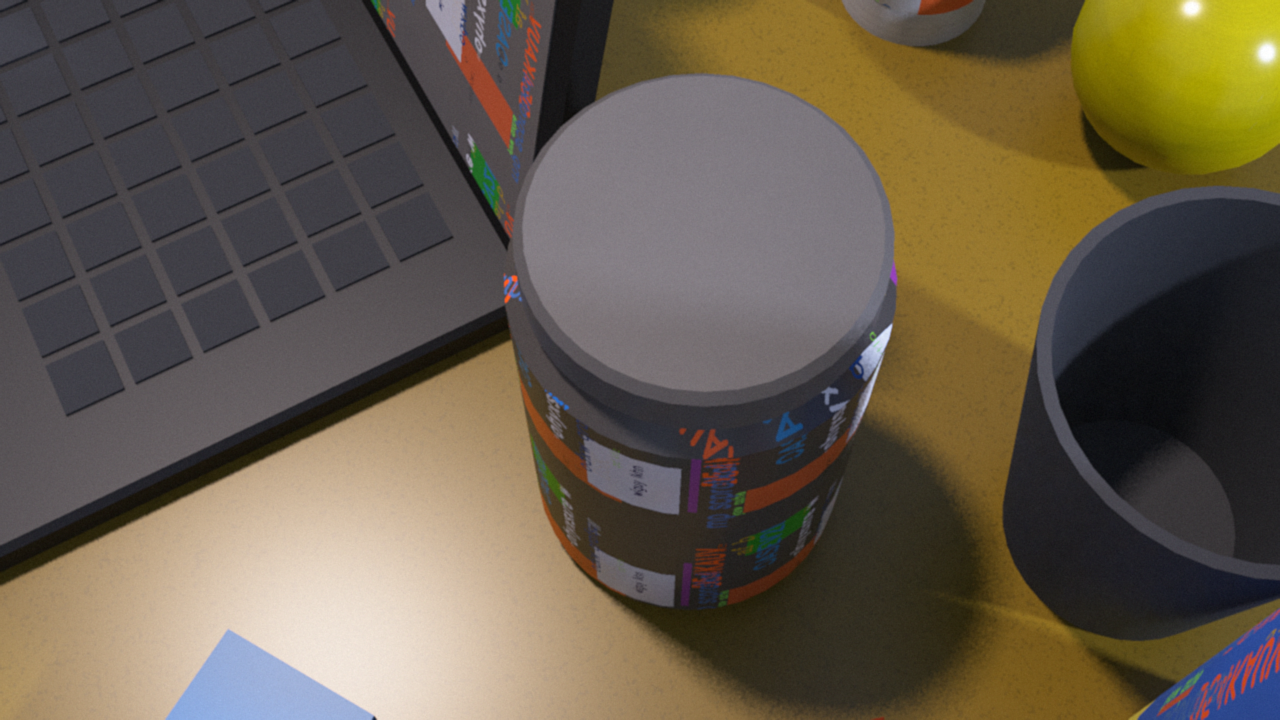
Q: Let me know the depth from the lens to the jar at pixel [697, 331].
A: It's about 10.8 inches away.
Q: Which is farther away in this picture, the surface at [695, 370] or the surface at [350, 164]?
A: The surface at [350, 164] sits farther back.
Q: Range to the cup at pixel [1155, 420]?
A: Maybe 15.7 inches.
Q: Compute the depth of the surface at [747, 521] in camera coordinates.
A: The depth is 12.7 inches.
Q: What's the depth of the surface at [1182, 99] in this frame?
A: 15.4 inches or so.
